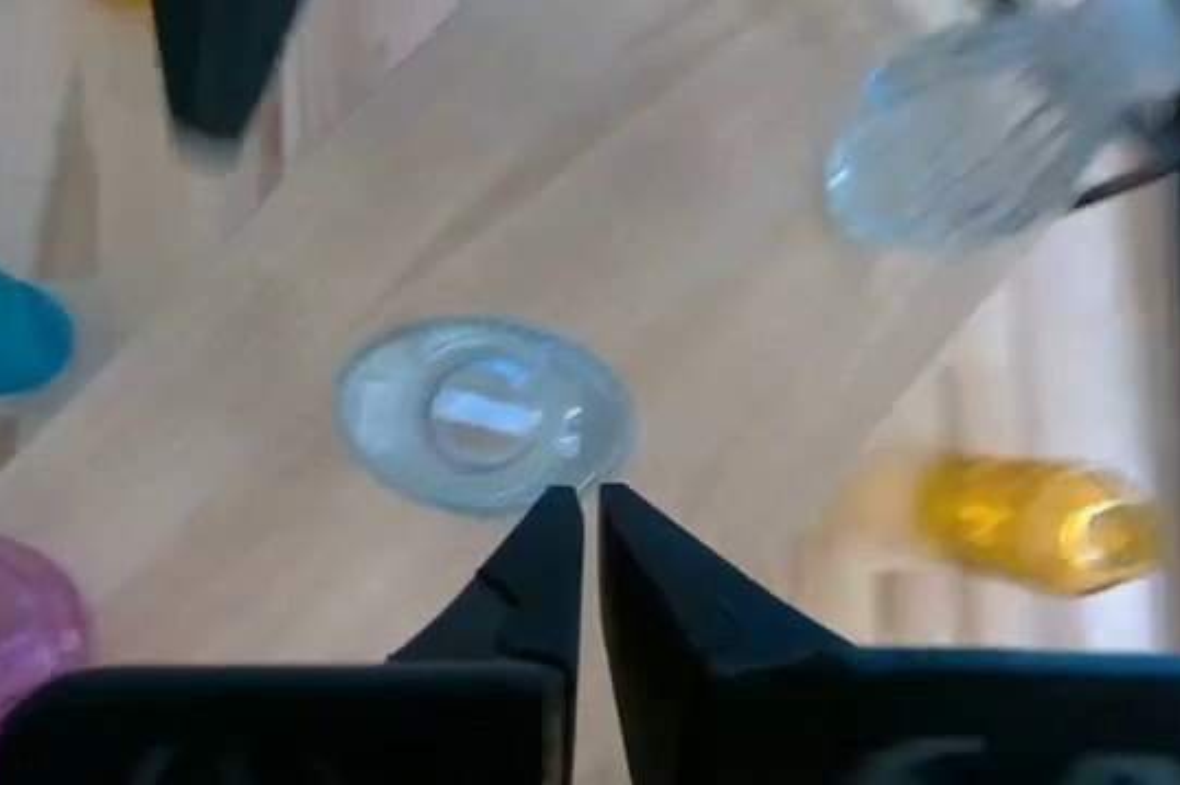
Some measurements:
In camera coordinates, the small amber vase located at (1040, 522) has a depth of 0.30 meters.
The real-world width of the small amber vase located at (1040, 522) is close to 0.06 meters.
